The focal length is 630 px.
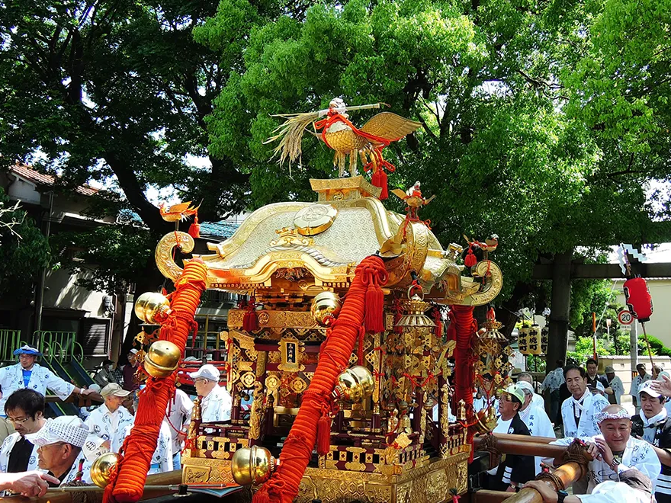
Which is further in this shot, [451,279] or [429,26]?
[429,26]

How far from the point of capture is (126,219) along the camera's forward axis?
19.0 meters

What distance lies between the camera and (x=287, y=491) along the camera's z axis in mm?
3222

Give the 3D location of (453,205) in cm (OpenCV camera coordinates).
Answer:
(209, -82, 1122)

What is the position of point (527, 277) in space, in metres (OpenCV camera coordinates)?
(4.10, 0.55, 13.54)

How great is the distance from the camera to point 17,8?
15670 mm

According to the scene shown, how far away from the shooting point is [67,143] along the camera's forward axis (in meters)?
15.9

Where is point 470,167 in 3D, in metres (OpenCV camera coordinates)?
(2.34, -1.45, 10.93)

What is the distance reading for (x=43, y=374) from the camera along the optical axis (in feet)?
31.5

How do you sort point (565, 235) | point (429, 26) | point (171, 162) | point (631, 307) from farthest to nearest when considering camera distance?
point (171, 162), point (565, 235), point (429, 26), point (631, 307)

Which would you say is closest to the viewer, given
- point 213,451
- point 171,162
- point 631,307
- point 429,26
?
point 213,451

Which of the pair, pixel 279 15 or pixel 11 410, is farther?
pixel 279 15

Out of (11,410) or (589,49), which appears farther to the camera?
(589,49)

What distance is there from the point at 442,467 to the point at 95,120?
15.2 meters

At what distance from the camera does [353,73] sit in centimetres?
1063

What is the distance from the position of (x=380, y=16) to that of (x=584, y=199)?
570 cm

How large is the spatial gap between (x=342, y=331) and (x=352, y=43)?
8240 millimetres

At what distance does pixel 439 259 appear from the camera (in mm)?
5083

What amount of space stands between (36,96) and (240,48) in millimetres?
6193

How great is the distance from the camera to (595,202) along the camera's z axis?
13124 mm

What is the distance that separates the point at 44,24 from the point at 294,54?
31.5 feet

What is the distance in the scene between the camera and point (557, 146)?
11.0 metres

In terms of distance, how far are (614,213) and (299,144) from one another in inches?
400
